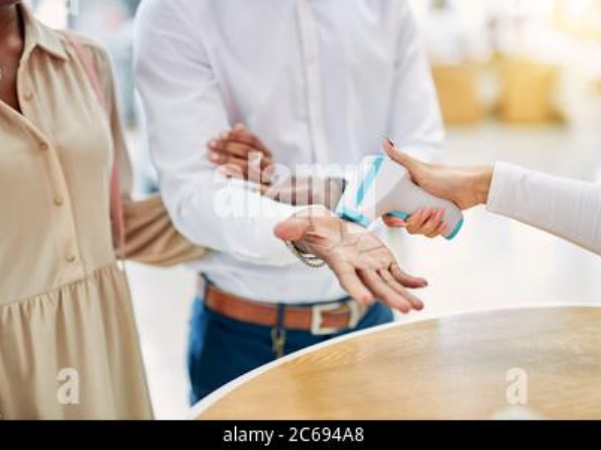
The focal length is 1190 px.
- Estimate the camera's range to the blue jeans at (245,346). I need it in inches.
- ~72.2 in
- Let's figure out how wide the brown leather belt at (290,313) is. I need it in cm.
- ~3.7 cm
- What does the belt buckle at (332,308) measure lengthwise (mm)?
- ~76 mm
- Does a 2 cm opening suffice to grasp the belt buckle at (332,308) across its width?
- no
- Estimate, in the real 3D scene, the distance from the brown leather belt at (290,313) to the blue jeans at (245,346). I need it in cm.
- ~9.2 cm
